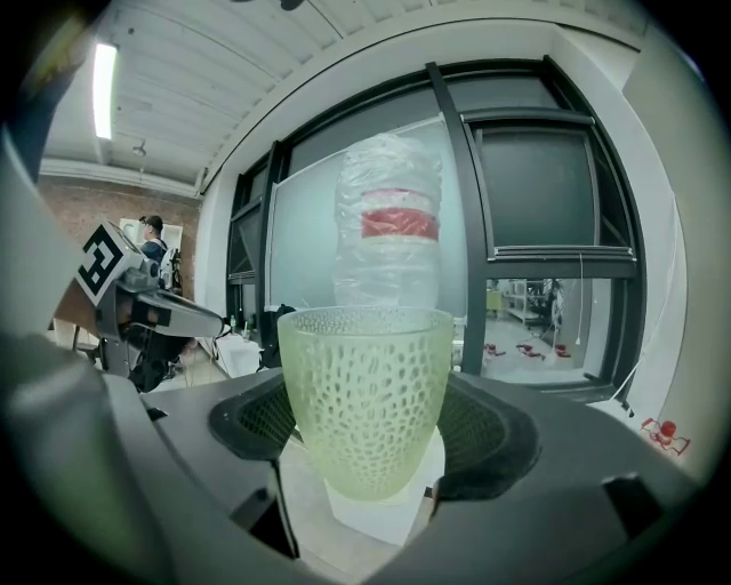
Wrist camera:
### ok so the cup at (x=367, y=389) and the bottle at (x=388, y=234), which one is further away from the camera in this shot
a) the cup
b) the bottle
b)

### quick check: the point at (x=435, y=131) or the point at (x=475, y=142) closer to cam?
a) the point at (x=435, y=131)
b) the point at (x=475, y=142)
b)

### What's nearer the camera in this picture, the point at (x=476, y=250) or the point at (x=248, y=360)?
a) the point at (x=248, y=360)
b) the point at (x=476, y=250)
b)

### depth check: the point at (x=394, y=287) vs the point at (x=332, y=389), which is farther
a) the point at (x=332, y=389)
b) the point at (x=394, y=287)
b)

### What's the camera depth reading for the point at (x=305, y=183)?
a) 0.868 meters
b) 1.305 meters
b)

